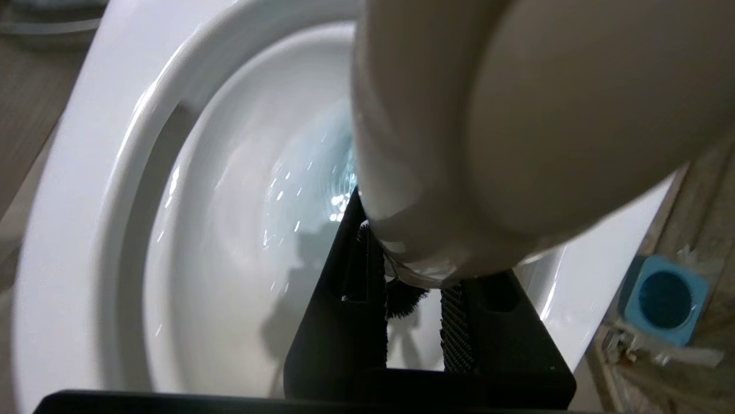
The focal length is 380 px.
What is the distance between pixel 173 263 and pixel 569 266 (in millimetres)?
291

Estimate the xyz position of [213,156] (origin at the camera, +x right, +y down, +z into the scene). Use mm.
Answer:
(-130, -43, 326)

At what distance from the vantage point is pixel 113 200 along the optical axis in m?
0.232

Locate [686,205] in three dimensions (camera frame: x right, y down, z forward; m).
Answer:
(0.533, -0.002, 0.625)

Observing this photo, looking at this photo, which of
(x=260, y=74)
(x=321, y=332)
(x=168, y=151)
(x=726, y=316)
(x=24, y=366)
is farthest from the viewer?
(x=726, y=316)

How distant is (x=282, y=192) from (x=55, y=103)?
0.496m

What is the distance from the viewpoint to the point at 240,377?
32.2 centimetres

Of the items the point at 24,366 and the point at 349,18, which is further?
the point at 349,18

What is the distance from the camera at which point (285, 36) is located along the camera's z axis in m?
0.298

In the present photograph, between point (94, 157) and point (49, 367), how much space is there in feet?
0.406

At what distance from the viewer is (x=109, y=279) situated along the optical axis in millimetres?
238

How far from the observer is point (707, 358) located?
0.478 meters

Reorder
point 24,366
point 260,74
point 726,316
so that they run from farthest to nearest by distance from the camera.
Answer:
1. point 726,316
2. point 260,74
3. point 24,366

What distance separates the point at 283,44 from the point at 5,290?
2.093ft

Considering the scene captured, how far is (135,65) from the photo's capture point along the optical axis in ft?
0.767

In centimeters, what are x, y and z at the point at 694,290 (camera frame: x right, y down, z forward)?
(44.3, 11.3, 50.6)

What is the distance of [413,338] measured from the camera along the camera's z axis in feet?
1.084

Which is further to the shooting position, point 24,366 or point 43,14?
point 43,14

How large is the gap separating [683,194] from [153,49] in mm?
770

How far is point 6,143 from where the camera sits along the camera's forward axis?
564 millimetres

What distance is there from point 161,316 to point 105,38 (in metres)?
0.193

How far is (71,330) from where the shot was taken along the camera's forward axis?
0.730 ft

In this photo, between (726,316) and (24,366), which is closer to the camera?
(24,366)
